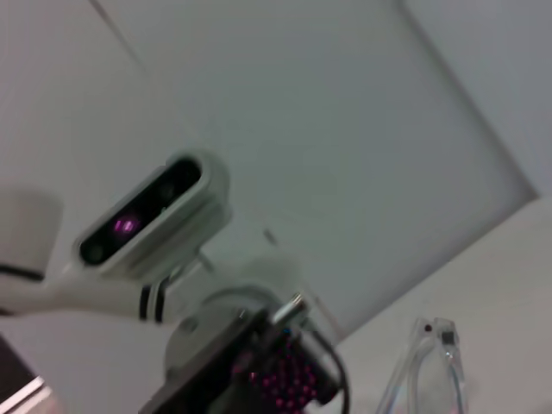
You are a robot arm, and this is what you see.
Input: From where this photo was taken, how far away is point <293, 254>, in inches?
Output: Roughly 30.3in
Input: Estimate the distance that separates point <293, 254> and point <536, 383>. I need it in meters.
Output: Roughly 0.381m
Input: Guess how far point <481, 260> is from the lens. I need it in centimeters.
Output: Roughly 74.5cm
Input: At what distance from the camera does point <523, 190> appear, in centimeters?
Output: Roughly 82.0cm
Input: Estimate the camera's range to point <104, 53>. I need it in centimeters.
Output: Roughly 70.5cm
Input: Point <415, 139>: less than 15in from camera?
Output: No
